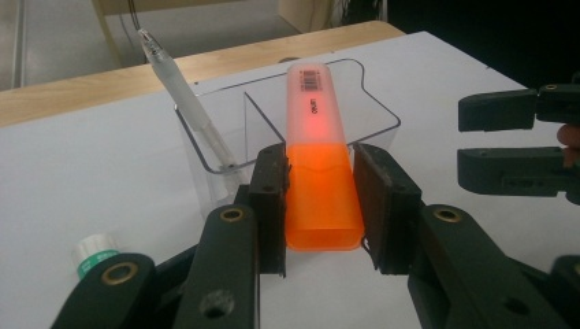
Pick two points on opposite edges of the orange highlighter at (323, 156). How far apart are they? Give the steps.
Physical size ≈ 2.0 cm
Endpoints: (288, 158), (350, 156)
Apparent size = √((350 - 288)² + (158 - 156)²) = 62 px
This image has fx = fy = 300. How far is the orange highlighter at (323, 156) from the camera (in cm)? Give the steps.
Depth = focal length · physical size / apparent size = 300 · 2.0 / 62 = 9.7 cm
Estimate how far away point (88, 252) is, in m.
0.180
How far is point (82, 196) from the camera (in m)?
0.236
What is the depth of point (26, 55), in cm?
163.5
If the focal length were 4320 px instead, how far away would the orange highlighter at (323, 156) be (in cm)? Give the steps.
Depth = focal length · physical size / apparent size = 4320 · 2.0 / 62 = 139.4 cm
